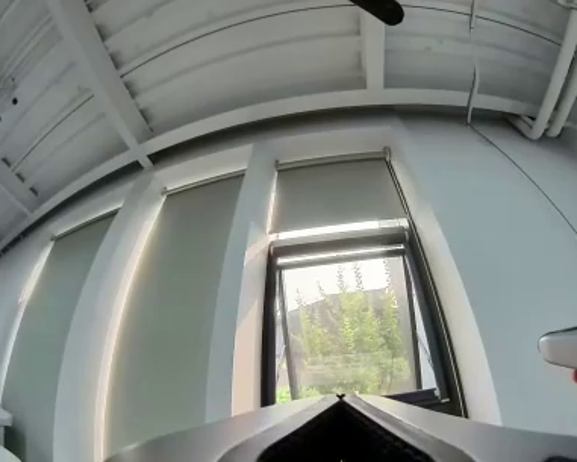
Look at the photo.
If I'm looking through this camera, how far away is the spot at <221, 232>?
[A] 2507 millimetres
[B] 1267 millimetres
B
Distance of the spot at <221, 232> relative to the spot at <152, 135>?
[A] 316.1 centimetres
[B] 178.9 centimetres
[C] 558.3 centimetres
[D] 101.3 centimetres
D
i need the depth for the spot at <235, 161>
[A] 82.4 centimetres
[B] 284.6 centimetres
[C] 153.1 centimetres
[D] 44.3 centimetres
C
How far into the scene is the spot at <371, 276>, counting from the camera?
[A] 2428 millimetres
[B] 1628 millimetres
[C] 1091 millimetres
C
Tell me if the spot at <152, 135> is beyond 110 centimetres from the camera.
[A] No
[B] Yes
B
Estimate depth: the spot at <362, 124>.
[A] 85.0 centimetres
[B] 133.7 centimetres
B
